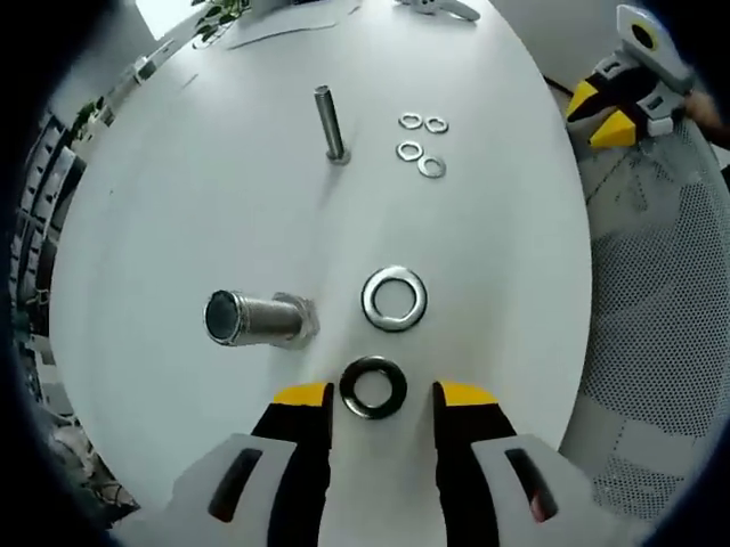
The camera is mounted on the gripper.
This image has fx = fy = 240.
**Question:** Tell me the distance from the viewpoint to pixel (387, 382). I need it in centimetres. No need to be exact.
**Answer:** 12

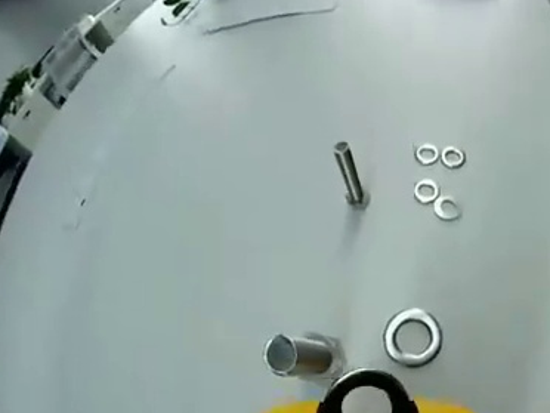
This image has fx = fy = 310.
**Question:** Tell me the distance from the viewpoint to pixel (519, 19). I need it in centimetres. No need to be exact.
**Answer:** 27

